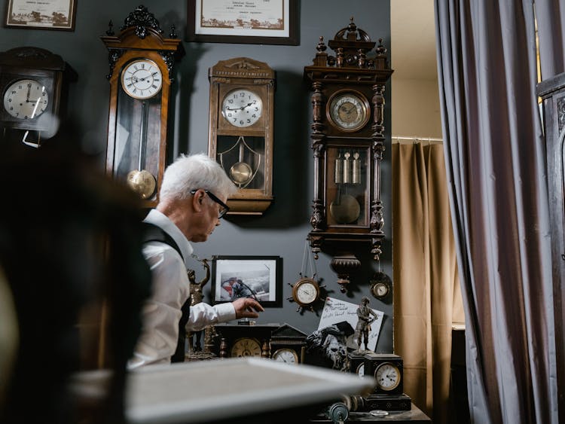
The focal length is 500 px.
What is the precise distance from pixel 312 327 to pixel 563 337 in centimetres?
150

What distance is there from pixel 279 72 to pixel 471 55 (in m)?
1.16

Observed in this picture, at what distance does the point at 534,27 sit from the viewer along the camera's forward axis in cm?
238

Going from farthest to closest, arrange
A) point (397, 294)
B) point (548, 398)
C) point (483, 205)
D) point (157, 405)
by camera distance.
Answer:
1. point (397, 294)
2. point (483, 205)
3. point (548, 398)
4. point (157, 405)

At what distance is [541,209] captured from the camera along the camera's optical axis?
7.37 ft

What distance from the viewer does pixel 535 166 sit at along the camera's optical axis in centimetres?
234

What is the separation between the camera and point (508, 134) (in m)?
2.52

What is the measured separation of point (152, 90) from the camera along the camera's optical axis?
3.02 m

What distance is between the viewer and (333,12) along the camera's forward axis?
3.31 meters

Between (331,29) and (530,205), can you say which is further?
(331,29)

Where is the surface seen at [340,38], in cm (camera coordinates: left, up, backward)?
(-36, 107, -309)

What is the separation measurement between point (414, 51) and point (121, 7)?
102 inches

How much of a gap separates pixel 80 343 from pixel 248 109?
2.76 meters

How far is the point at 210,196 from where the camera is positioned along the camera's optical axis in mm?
2156

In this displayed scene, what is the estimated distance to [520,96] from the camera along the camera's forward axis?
2.43m

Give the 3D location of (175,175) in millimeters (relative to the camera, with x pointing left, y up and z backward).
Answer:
(454, 154, -2143)

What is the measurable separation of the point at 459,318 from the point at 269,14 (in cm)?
293

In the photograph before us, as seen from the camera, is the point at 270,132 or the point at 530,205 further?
the point at 270,132

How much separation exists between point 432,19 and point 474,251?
2237mm

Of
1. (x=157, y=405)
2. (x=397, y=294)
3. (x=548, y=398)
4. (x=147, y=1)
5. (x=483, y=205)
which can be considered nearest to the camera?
(x=157, y=405)

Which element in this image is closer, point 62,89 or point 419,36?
point 62,89

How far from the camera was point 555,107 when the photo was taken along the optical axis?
1.86 metres

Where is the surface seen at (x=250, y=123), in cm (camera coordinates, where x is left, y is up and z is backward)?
(19, 53, -300)
